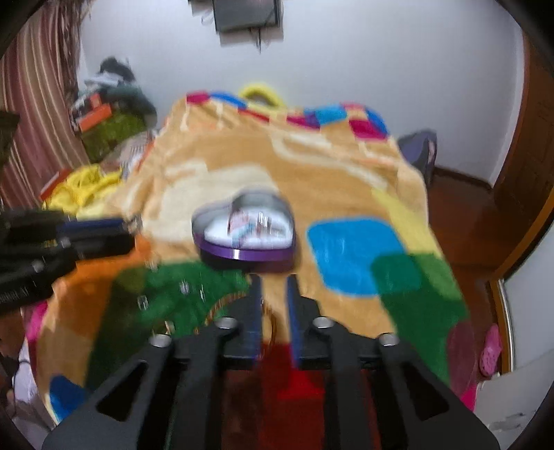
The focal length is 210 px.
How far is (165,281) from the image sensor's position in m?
0.189

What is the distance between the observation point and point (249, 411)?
0.341 ft

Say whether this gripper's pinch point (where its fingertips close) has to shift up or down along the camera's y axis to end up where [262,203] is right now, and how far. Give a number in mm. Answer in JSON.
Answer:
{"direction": "up", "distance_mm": 65}

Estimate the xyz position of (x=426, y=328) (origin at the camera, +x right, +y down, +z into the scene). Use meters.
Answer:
(0.136, 0.087, 0.134)

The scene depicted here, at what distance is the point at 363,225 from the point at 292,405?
0.635 feet

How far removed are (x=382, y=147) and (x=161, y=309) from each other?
2.031ft

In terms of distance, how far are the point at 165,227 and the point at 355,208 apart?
0.778ft

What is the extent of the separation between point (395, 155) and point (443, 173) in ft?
4.467

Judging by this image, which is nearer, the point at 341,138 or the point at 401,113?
the point at 341,138

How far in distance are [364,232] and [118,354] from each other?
271 millimetres

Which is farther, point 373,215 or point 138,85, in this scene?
point 138,85

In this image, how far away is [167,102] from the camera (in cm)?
136.8

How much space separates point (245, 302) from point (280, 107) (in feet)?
4.748

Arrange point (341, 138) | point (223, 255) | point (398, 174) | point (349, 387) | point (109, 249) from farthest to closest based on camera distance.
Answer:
1. point (341, 138)
2. point (398, 174)
3. point (223, 255)
4. point (109, 249)
5. point (349, 387)

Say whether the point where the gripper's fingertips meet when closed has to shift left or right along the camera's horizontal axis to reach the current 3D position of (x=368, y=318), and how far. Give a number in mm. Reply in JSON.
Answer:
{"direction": "right", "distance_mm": 77}

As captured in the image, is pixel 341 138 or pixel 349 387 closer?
pixel 349 387

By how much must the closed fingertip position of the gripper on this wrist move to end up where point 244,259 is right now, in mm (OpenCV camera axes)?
(-22, -12, 44)

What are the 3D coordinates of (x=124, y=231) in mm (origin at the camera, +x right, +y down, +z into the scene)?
(-95, 1, 116)

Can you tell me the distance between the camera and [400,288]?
0.544 ft

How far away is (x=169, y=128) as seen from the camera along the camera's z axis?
60.3 cm

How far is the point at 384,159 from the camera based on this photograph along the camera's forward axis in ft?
1.536

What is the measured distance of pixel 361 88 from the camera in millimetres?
1055

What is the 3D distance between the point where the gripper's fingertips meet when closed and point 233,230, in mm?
94

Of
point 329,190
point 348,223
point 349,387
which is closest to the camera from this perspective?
point 349,387

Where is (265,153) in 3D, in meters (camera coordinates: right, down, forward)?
(-0.007, -0.122, 0.332)

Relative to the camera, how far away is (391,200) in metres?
0.265

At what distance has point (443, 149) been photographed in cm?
114.6
